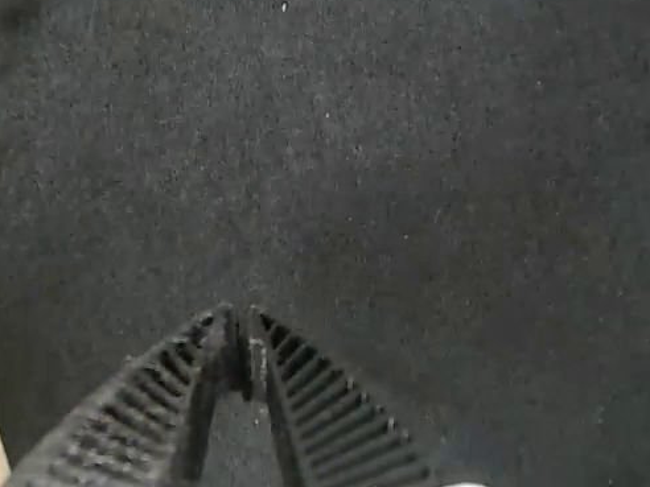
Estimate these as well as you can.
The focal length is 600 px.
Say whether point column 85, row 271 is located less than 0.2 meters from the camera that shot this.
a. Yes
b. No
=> a
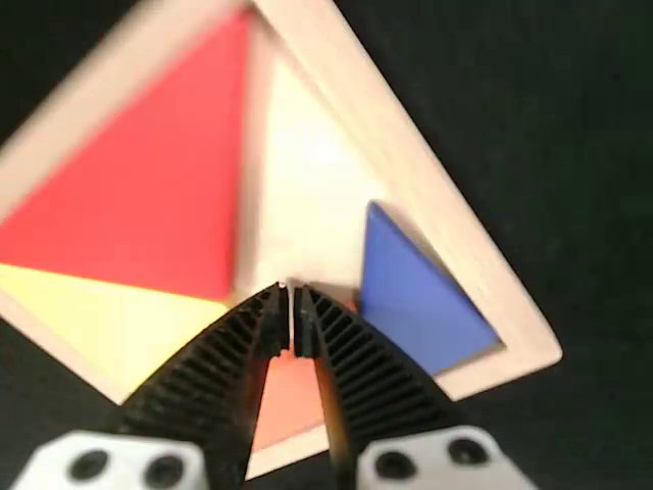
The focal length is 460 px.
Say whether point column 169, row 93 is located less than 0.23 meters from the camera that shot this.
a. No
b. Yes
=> b
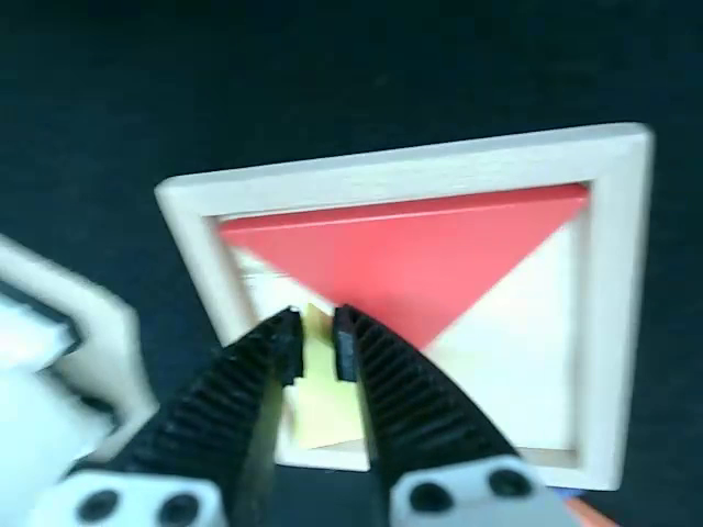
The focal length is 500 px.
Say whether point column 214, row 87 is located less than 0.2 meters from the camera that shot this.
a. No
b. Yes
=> b
